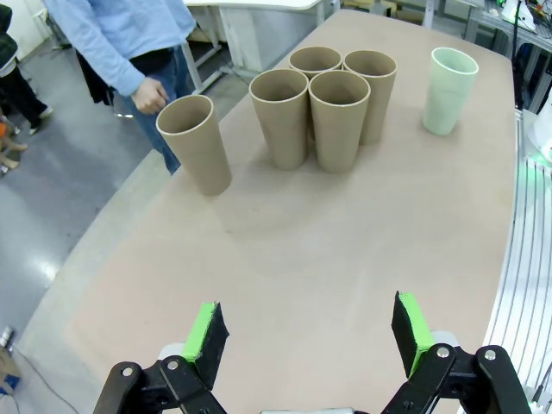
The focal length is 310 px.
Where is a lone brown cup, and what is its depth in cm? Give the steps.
Location: (197, 143)
Opposite edges: (173, 153), (221, 140)
Size in the image = √((221 - 173)² + (153 - 140)²) = 50 px
Real size ≈ 7.5 cm
Depth = focal length · real size / size in the image = 310 · 7.5 / 50 = 46.5 cm
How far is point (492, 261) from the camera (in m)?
0.410
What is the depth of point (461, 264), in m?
0.418
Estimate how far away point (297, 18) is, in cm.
239.6
